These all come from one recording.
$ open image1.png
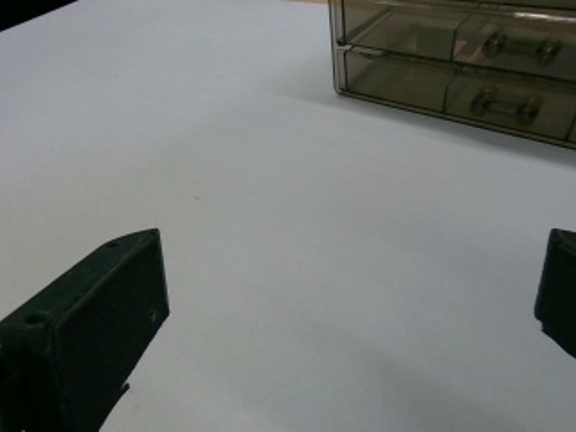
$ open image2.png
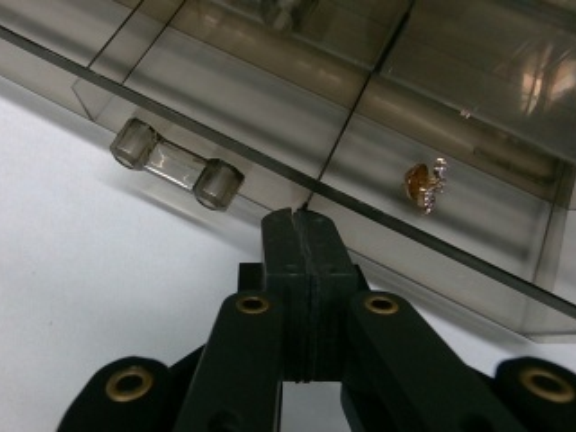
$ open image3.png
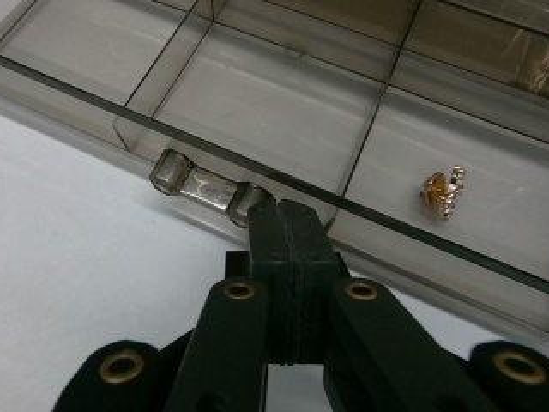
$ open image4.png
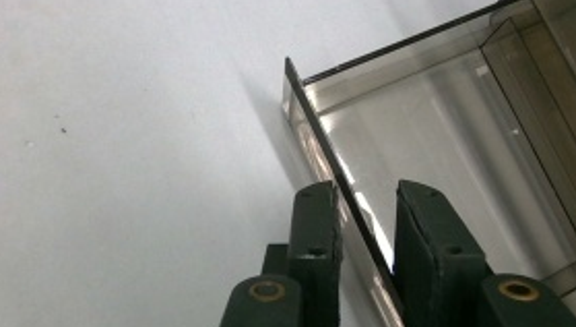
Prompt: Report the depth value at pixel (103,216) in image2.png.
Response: 11.3 cm.

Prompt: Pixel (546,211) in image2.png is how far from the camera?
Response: 13.6 cm.

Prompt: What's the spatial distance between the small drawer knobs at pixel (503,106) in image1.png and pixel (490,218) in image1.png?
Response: 7.6 cm.

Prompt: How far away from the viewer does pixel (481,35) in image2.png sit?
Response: 7.8 cm.

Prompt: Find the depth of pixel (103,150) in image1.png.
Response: 28.3 cm.

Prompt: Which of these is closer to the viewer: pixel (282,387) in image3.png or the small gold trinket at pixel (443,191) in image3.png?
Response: Pixel (282,387) in image3.png.

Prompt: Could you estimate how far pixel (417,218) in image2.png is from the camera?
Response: 12.8 cm.

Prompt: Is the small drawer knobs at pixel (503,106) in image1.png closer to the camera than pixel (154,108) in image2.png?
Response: No.

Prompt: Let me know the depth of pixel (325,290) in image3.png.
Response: 7.7 cm.

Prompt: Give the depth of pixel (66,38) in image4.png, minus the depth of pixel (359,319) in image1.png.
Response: -2.9 cm.

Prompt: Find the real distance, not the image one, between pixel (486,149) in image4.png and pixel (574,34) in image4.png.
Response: 3.9 cm.

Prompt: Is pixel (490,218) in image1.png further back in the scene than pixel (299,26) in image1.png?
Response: No.

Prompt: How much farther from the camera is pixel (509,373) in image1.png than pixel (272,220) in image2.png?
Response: 4.0 cm.

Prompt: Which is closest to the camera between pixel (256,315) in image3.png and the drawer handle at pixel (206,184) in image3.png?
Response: Pixel (256,315) in image3.png.

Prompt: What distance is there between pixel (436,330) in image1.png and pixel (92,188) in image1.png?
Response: 21.8 cm.

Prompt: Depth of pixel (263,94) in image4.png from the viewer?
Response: 13.2 cm.

